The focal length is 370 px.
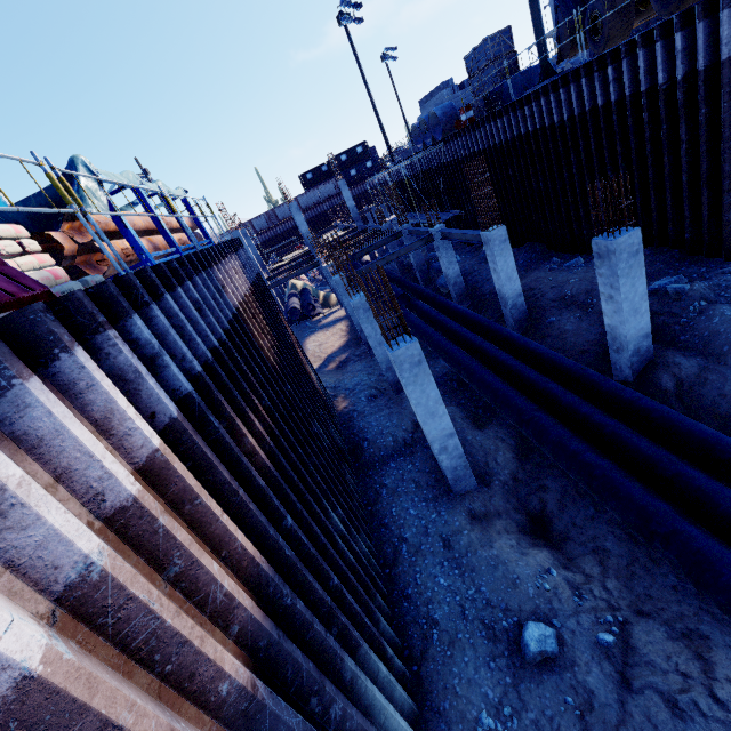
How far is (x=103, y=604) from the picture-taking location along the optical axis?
1.87m

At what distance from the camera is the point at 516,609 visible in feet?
21.2

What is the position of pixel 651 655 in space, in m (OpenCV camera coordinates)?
(4.16, 4.21, 5.31)

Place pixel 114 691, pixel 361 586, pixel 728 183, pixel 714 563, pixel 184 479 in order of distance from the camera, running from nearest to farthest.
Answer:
pixel 114 691 < pixel 184 479 < pixel 714 563 < pixel 361 586 < pixel 728 183

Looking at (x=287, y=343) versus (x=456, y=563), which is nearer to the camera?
(x=456, y=563)

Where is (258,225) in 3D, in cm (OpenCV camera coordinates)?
(-1682, -2204, 5756)

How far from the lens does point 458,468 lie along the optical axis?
28.5 feet

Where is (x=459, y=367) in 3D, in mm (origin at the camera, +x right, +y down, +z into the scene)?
(2935, 53, 11383)

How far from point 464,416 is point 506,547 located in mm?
4851

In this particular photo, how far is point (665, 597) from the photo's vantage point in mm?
6008

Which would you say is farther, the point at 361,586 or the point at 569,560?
the point at 569,560

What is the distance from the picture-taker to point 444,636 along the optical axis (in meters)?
6.52

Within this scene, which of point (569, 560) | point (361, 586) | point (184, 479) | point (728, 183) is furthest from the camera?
point (728, 183)

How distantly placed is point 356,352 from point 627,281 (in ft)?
47.3

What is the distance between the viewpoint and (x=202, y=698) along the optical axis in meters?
2.22

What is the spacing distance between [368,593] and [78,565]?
5.90 m

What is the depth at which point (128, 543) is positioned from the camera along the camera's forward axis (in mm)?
2273

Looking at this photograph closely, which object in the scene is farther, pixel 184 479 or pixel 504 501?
pixel 504 501

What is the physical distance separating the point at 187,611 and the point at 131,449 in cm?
118

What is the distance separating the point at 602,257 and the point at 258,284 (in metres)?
8.91

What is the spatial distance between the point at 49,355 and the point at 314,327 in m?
23.0

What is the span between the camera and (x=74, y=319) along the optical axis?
2.71 m

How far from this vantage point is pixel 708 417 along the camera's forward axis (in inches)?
294
